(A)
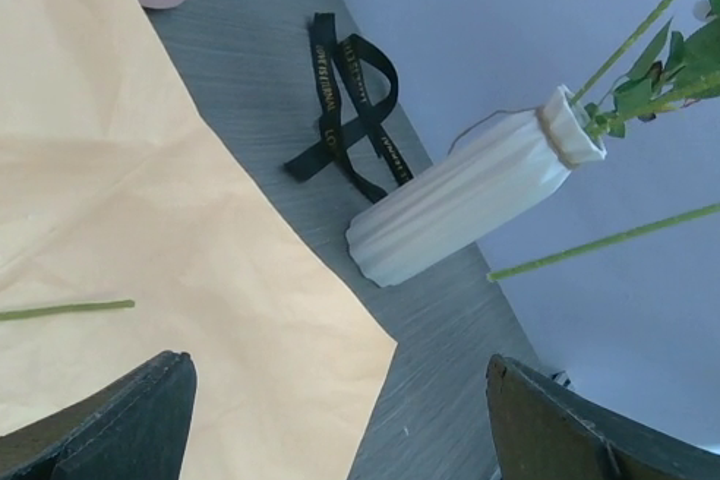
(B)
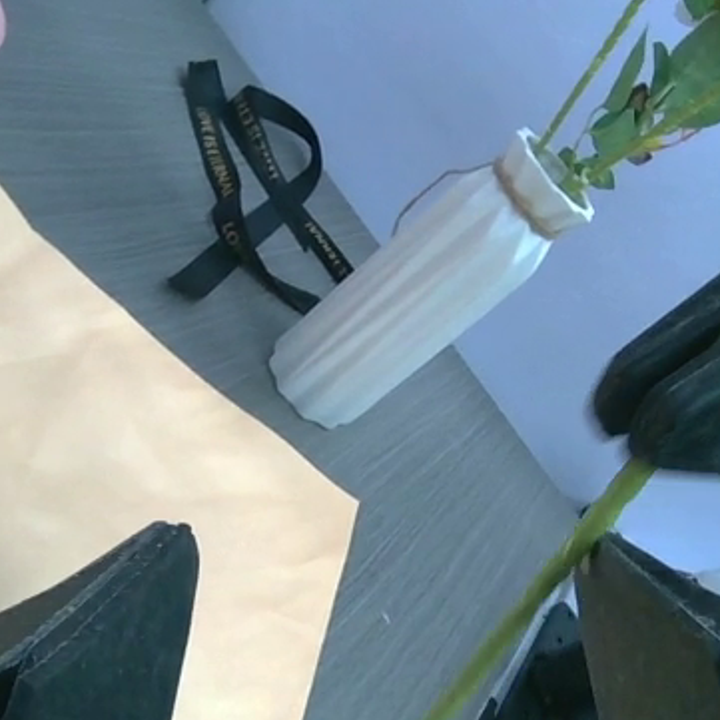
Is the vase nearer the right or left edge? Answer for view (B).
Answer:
Right.
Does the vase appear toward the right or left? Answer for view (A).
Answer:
Right.
